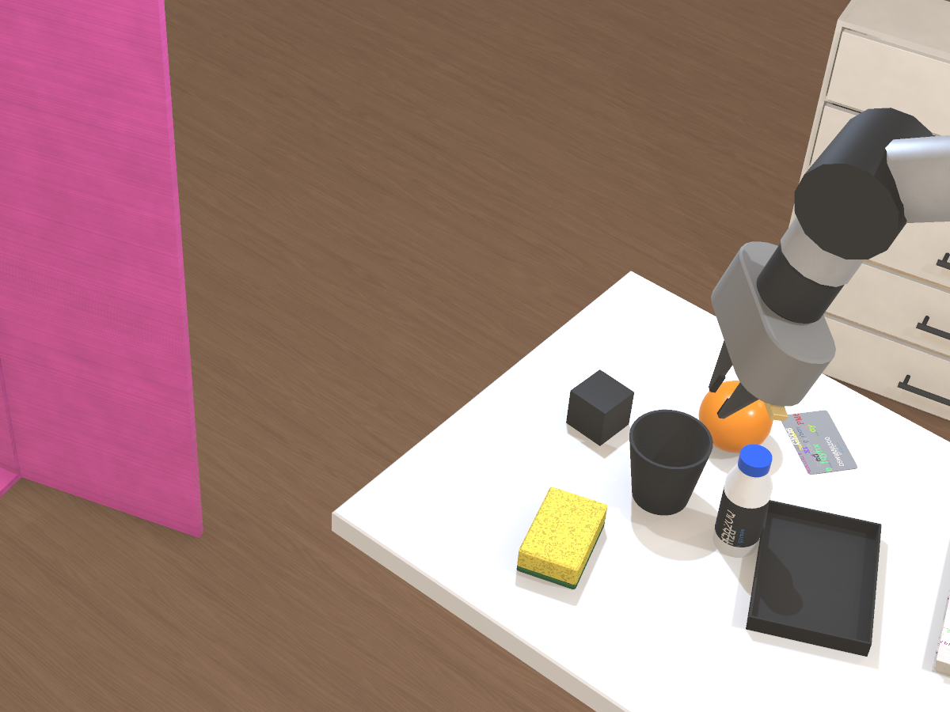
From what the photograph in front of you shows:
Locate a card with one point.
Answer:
(818, 442)

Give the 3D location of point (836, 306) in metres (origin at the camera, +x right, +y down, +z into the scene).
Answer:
(0.655, -0.090, 3.035)

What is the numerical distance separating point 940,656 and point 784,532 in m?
0.195

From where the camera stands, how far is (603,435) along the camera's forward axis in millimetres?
1700

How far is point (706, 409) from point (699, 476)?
93 millimetres

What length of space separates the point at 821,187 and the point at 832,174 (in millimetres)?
14

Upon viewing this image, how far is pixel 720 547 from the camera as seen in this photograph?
5.275 ft

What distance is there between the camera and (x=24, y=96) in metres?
2.272

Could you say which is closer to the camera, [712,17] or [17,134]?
[17,134]

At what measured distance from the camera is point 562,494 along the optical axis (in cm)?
161.3

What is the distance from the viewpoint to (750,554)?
1608 millimetres

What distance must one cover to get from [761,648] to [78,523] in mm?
1548

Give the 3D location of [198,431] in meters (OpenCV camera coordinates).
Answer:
(-0.487, 0.133, 2.947)

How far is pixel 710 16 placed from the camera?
4.099 m

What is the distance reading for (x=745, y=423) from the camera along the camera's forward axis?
166.4cm

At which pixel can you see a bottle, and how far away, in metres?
(744, 503), 1.556 metres

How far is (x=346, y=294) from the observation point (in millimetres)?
3244

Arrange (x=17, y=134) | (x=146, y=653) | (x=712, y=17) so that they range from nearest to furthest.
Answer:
(x=17, y=134)
(x=146, y=653)
(x=712, y=17)

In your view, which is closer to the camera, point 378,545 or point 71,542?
point 378,545
